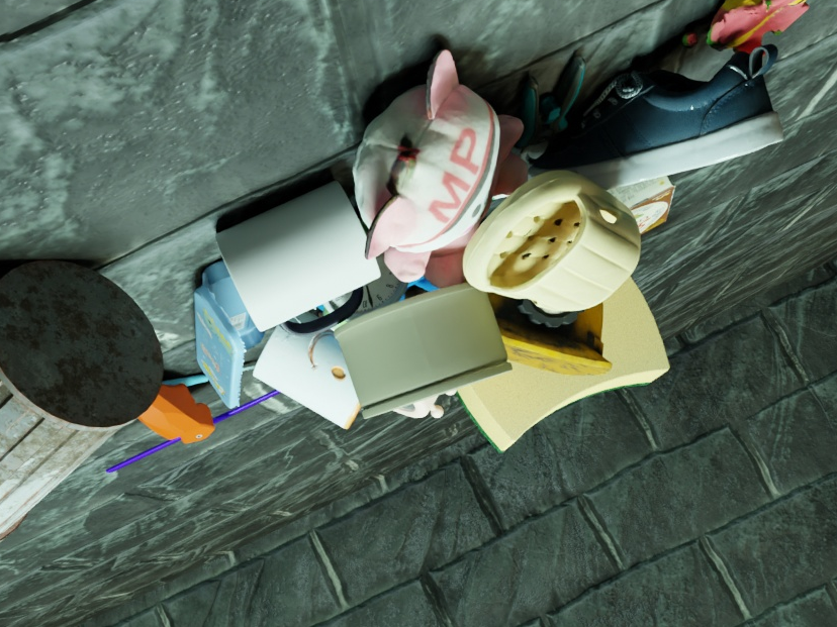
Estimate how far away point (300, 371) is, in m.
0.849
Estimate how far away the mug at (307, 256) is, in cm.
68.8
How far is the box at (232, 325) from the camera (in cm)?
80.8
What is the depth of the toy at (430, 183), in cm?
65.4
